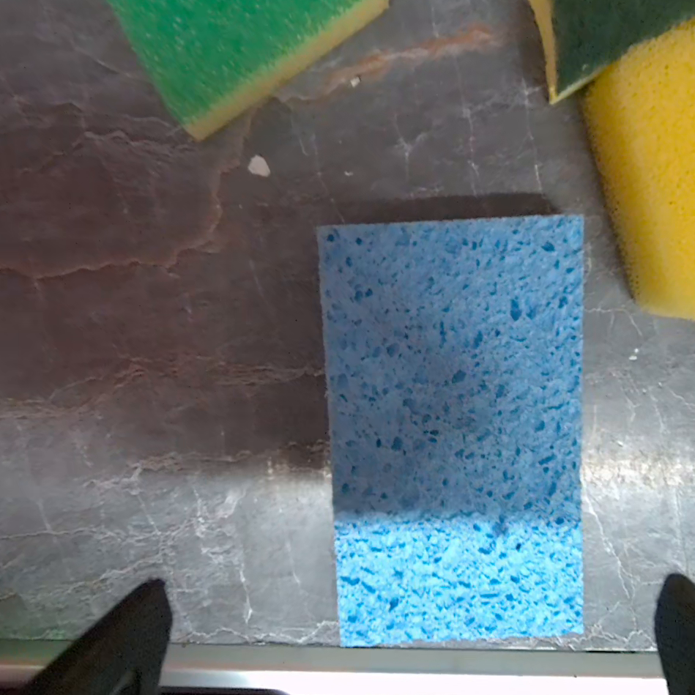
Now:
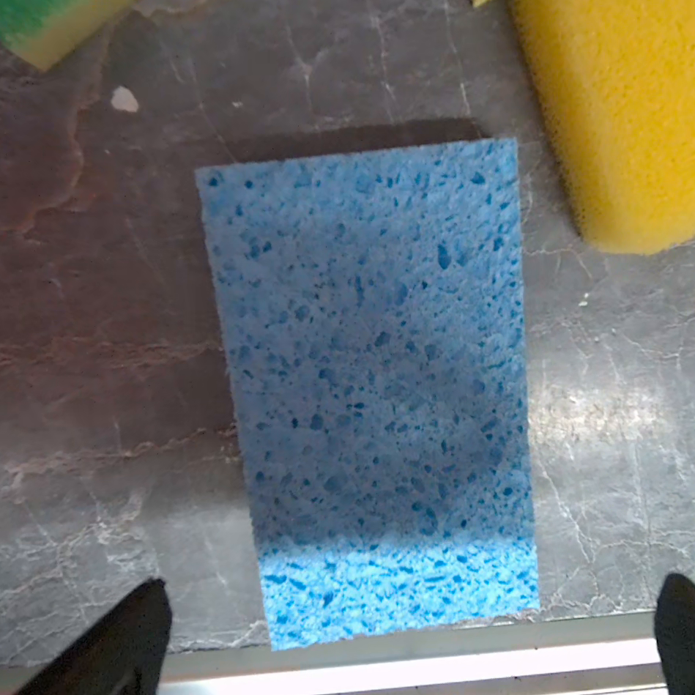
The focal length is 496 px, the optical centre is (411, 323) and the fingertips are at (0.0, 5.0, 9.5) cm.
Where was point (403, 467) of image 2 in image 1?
[468, 491]
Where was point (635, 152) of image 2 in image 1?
[686, 234]
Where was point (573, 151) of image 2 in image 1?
[631, 227]
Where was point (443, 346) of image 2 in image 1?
[510, 386]
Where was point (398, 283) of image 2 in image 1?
[475, 330]
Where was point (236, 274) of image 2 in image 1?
[342, 314]
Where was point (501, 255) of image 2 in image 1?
[565, 312]
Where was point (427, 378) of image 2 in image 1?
[494, 413]
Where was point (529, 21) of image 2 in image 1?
[597, 119]
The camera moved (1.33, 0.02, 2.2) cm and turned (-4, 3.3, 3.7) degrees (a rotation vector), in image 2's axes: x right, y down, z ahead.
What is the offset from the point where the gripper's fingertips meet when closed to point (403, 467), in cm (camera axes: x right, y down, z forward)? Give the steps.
Same point in image 1: (468, 491)
Lens distortion: small
With the camera's turn undone = (468, 491) rotated by (4, -3.3, -3.7) degrees = (448, 449)
Shift in x = 448 − 403 = 45 px
Pixels from centre = 448 − 411 = 37 px
Depth = (focal length × move right − pixels from centre × move ahead) / shift = (496 × 1.33 − 37 × 2.2) / 45 = (659.68 − 81.4) / 45 = 578.28 / 45 = 12.9 cm
Right of the camera ≈ -0.2 cm
Down from the camera ≈ 3.5 cm
Offset = (right, down, depth) − fingertips = (-0.2, 3.5, 12.9) − (0.0, 5.0, 9.5) = (-0.2, -1.5, 3.4) cm
Would closing now pinch that exact spot? no
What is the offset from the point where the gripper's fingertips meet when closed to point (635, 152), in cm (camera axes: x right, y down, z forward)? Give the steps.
Same point in image 1: (686, 234)
Lens distortion: small, but non-square pixels can throw off triangulation
Depth by eye ≈ 11.2 cm
Right of the camera ≈ 5.1 cm
Down from the camera ≈ -3.6 cm
Offset = (right, down, depth) − fingertips = (5.1, -3.6, 11.2) − (0.0, 5.0, 9.5) = (5.1, -8.6, 1.7) cm
Would closing now pinch that exact spot? no
